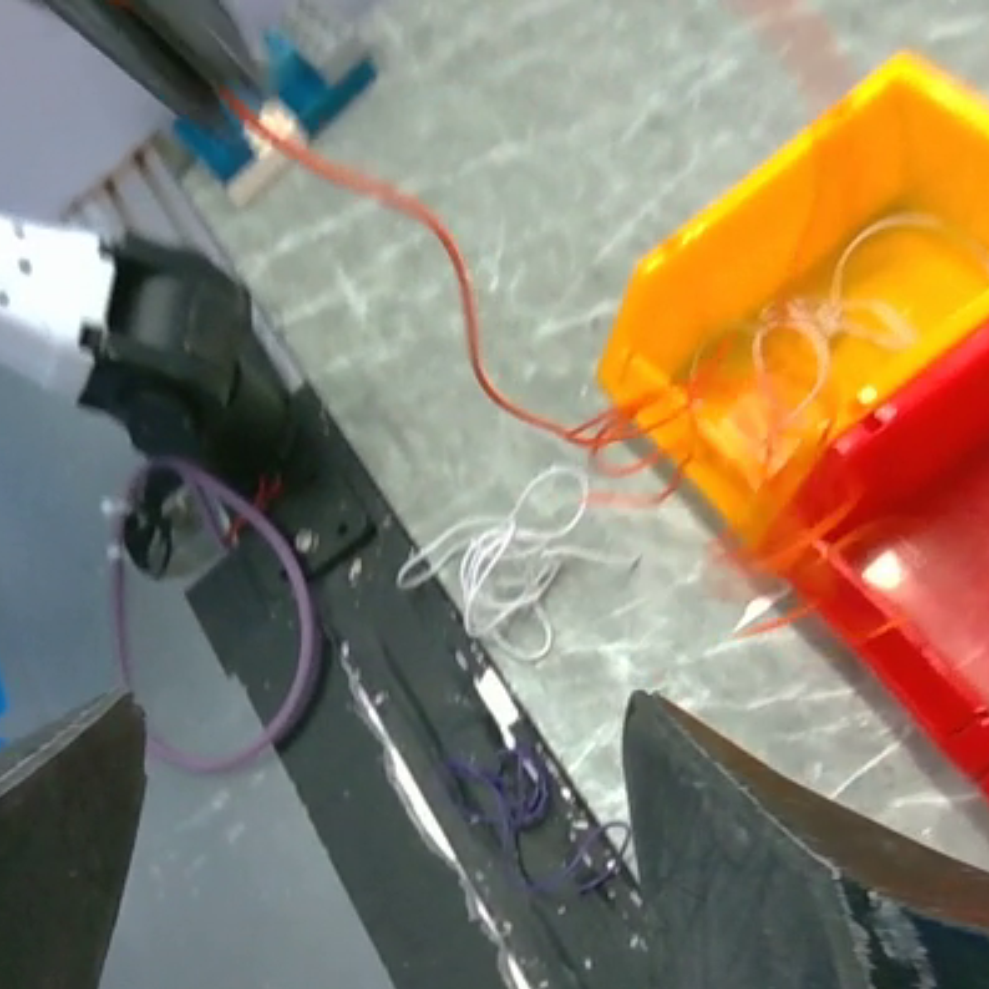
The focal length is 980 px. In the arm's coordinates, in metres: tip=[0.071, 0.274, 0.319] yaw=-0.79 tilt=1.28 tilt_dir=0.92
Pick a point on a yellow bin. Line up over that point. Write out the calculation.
Yellow bin: at (915, 210)
Where the gripper would land: (722, 881)
Error right in the image ~ 0.122 m
Error up in the image ~ 0.302 m
Image right, in the arm's axes = (cos(yaw), sin(yaw)) = (cos(-0.79), sin(-0.79)) = (0.704, -0.710)
Image up, in the arm's axes = (-sin(yaw), cos(yaw)) = (0.710, 0.704)
Move = error right * image right + error up * image up = 0.122 * (0.704, -0.710) + 0.302 * (0.710, 0.704) = (0.300, 0.126) m
Target = tip + move = (0.071, 0.274) + (0.300, 0.126) = (0.371, 0.400) m
Length of the move = sqrt(0.300**2 + 0.126**2) = 0.325 m
Lined up already (within 0.02 m)? 0.325 >= 0.02, so no
